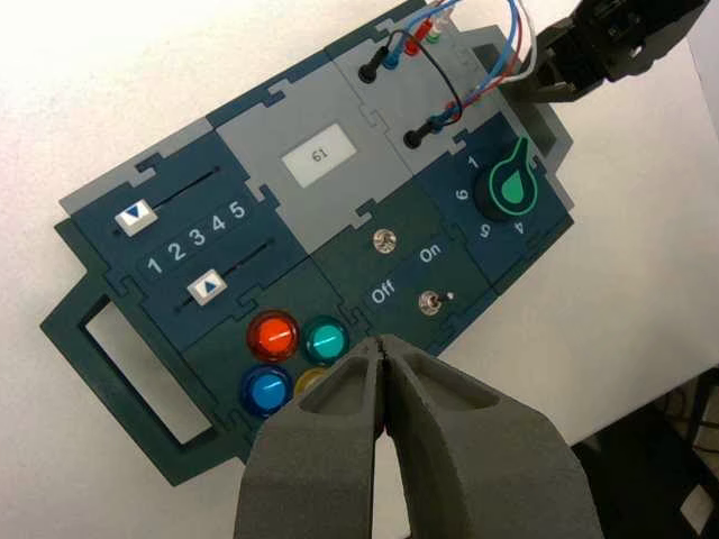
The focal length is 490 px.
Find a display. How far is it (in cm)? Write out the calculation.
Pixel: (319, 161)
Edge pixels: (309, 139), (329, 170)
Span in the image = sqrt((329 - 309)**2 + (170 - 139)**2) = 37 px
Physical span ~ 2.5 cm
Distance = focal length * physical span / span in the image = 490 * 2.5 / 37 = 33.1 cm
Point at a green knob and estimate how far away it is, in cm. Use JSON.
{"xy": [510, 189], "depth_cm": 35.1}
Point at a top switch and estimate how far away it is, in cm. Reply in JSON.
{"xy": [387, 238], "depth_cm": 33.7}
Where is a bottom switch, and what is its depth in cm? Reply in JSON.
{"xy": [430, 301], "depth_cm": 34.1}
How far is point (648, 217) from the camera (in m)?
0.546
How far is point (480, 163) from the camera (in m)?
0.371
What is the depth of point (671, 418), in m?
1.084
